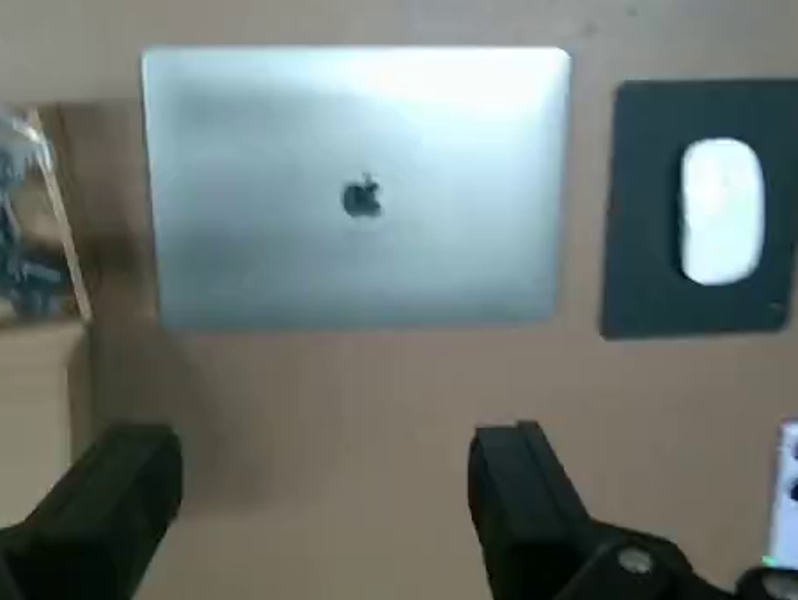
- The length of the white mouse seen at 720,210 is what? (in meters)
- 0.113 meters
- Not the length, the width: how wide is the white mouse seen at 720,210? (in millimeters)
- 62 millimeters
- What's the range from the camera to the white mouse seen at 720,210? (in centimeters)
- 51.5 centimeters
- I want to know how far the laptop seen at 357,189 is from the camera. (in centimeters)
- 51.2 centimeters
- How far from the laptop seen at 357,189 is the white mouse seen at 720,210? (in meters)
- 0.275 meters
